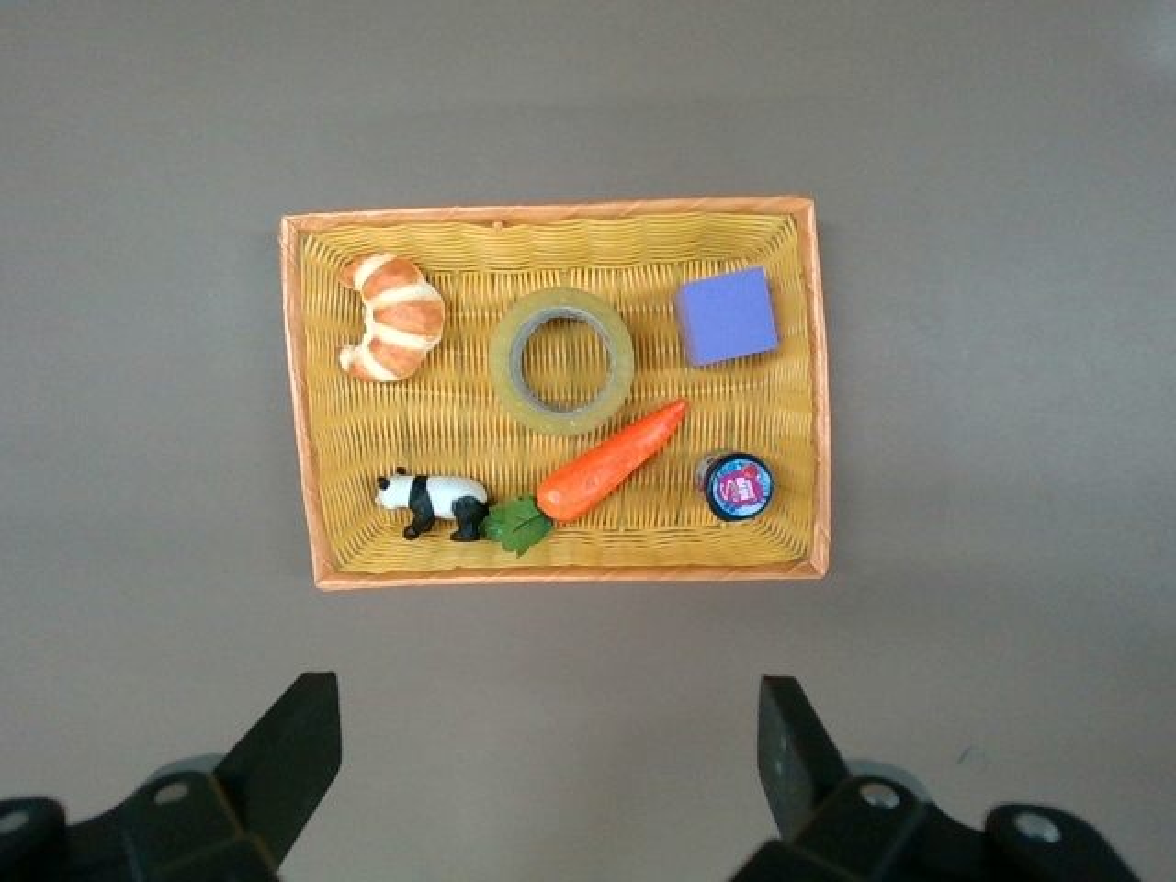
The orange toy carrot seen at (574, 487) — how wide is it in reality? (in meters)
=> 0.038 m
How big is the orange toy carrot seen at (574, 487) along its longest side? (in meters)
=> 0.166 m
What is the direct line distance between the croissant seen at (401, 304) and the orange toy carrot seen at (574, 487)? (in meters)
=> 0.193 m
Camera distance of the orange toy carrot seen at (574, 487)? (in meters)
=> 0.565 m
